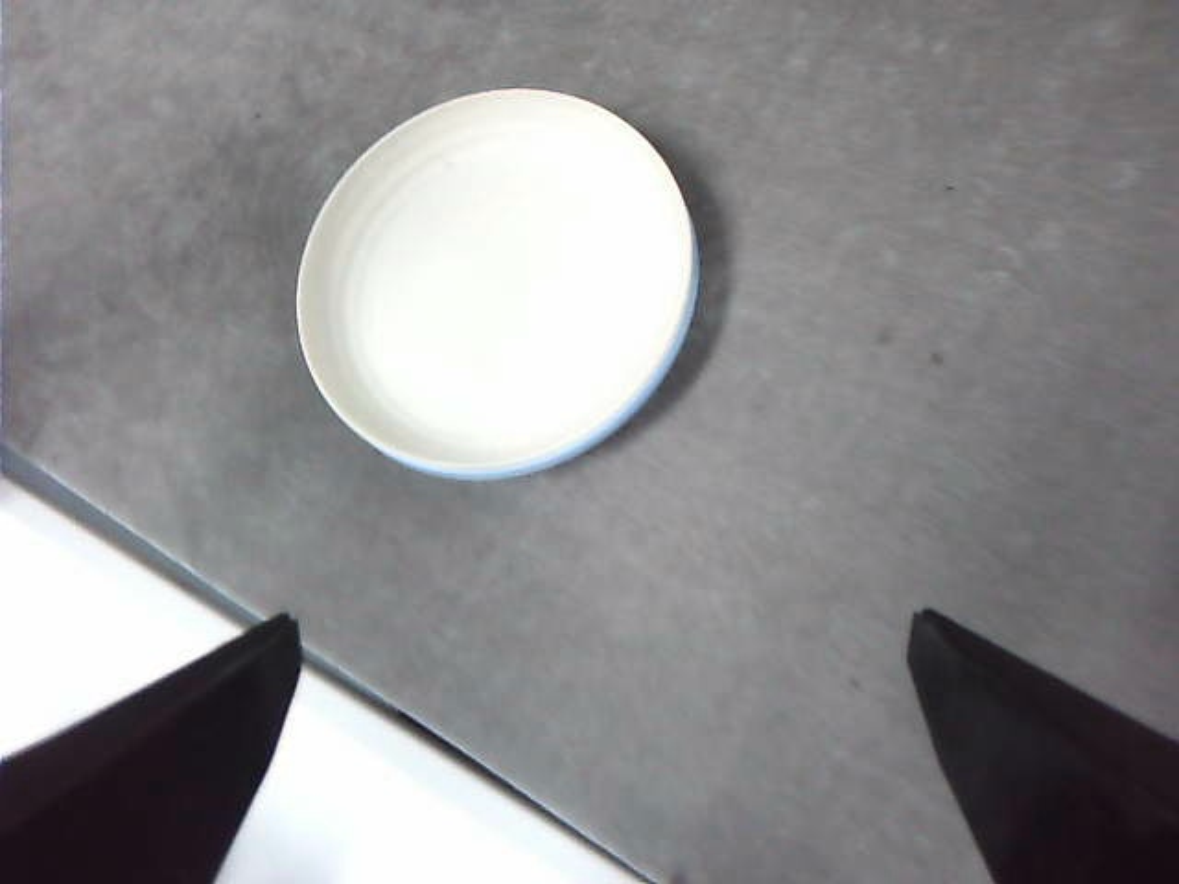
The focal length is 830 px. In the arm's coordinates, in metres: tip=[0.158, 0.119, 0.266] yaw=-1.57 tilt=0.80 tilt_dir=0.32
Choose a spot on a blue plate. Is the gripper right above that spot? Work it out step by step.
Blue plate: at (660, 367)
Where the gripper would land: (785, 726)
Gap right in the image ≈ -0.040 m
Gap up in the image ≈ 0.154 m
Image right, in the arm's axes = (cos(yaw), sin(yaw)) = (cos(-1.57), sin(-1.57)) = (0.001, -1.000)
Image up, in the arm's axes = (-sin(yaw), cos(yaw)) = (1.000, 0.001)
Move = gap right * image right + gap up * image up = -0.040 * (0.001, -1.000) + 0.154 * (1.000, 0.001) = (0.154, 0.040) m
Target = tip + move = (0.158, 0.119) + (0.154, 0.040) = (0.312, 0.159) m
Length of the move = sqrt(0.154^2 + 0.040^2) = 0.159 m
Lined up (within 0.02 m)? 0.159 >= 0.02, so no
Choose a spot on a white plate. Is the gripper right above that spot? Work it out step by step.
White plate: at (492, 273)
Where the gripper would land: (785, 726)
Gap right in the image ≈ -0.130 m
Gap up in the image ≈ 0.223 m
Image right, in the arm's axes = (cos(yaw), sin(yaw)) = (cos(-1.57), sin(-1.57)) = (0.001, -1.000)
Image up, in the arm's axes = (-sin(yaw), cos(yaw)) = (1.000, 0.001)
Move = gap right * image right + gap up * image up = -0.130 * (0.001, -1.000) + 0.223 * (1.000, 0.001) = (0.223, 0.130) m
Target = tip + move = (0.158, 0.119) + (0.223, 0.130) = (0.381, 0.249) m
Length of the move = sqrt(0.223^2 + 0.130^2) = 0.258 m
Lined up (within 0.02 m)? 0.258 >= 0.02, so no
